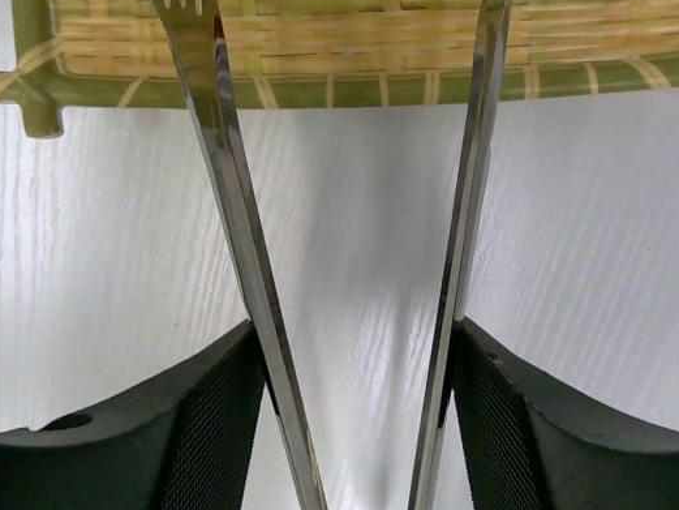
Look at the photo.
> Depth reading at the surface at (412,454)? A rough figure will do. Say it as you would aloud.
One hundred ninety-eight millimetres.
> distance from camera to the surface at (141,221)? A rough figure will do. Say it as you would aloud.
One hundred seventy-seven millimetres.
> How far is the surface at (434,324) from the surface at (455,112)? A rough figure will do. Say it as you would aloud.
Seventy-three millimetres.
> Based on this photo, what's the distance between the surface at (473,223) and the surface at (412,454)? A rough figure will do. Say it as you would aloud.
Ninety-four millimetres.
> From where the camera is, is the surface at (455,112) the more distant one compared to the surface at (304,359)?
No.
